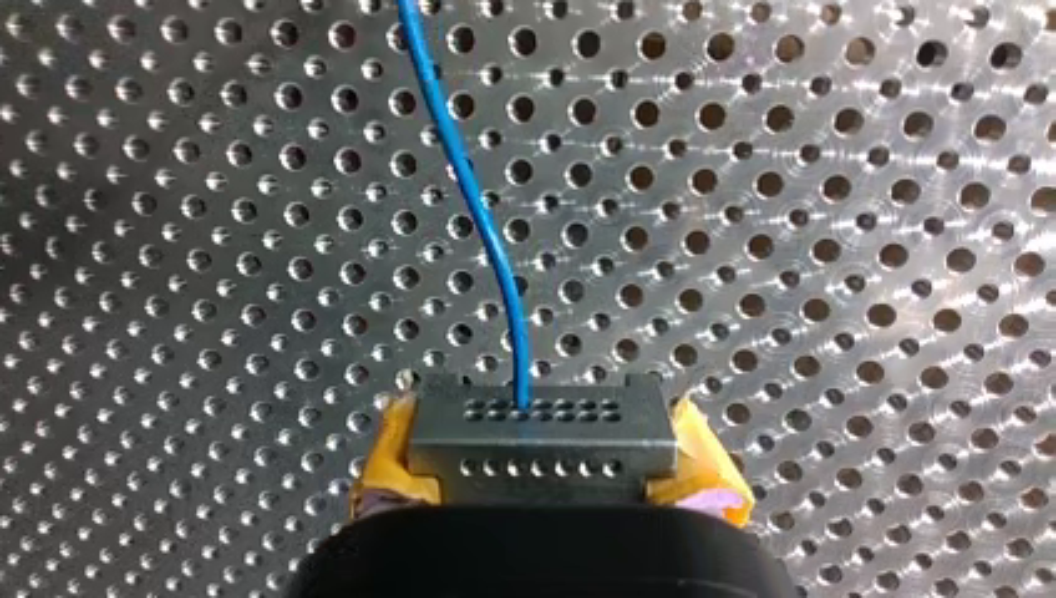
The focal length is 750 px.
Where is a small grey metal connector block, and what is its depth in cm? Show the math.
Position in the image: (574, 452)
Opposite edges: (412, 438), (673, 438)
Size in pixels = 673 - 412 = 261 px
Physical size ≈ 4.1 cm
Depth = focal length · physical size / size in pixels = 750 · 4.1 / 261 = 11.8 cm
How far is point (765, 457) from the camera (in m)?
0.267
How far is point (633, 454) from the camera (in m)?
0.115
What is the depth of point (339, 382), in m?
0.288
